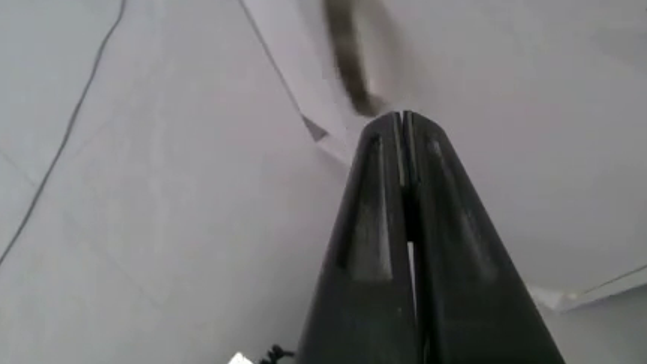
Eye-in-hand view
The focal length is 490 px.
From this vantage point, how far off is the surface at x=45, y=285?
116.0 cm
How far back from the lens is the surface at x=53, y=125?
127.7 cm
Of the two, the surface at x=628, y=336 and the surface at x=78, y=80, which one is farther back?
The surface at x=78, y=80
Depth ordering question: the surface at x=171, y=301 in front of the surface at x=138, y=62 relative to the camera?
Yes
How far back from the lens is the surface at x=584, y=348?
79.7 cm
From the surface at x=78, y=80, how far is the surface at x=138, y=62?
16.7 cm
